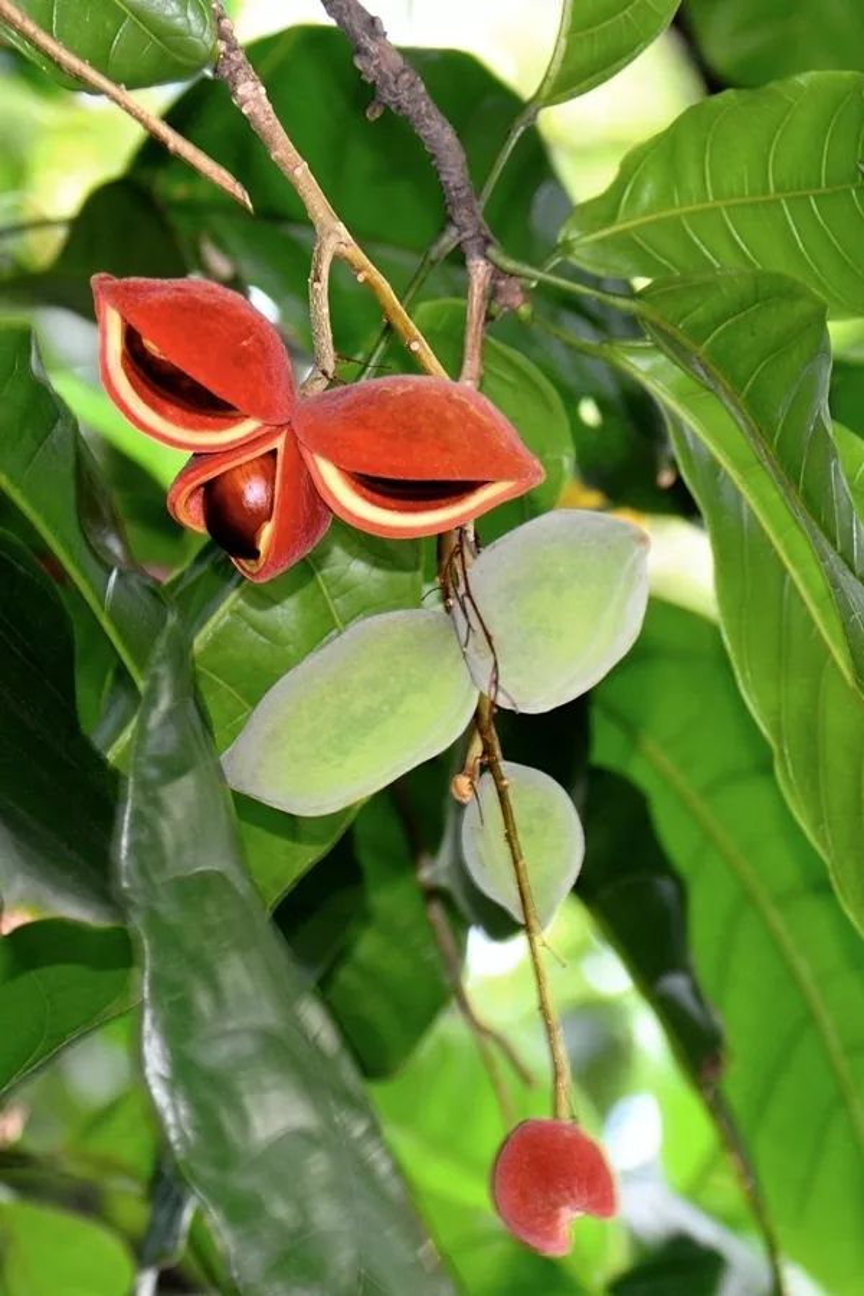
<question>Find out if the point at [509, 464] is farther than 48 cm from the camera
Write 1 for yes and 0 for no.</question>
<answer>1</answer>
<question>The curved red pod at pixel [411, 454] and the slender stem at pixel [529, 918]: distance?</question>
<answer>17.9 cm</answer>
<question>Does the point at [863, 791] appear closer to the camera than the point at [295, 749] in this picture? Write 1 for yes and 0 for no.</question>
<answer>0</answer>
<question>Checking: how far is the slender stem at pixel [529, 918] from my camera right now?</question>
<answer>80.2 cm</answer>
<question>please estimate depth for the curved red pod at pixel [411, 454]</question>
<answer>69.8 cm</answer>
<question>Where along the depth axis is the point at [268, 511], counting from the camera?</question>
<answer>74.3 cm</answer>
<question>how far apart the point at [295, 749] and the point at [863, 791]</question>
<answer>26.2 cm</answer>
